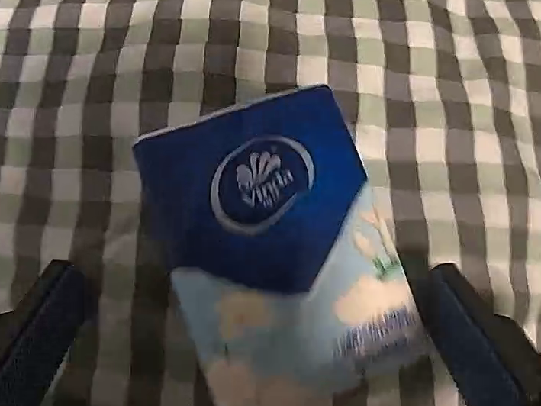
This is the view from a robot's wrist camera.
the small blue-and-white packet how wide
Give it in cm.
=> about 5.1 centimetres
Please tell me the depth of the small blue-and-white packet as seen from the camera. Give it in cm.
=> about 10.1 centimetres
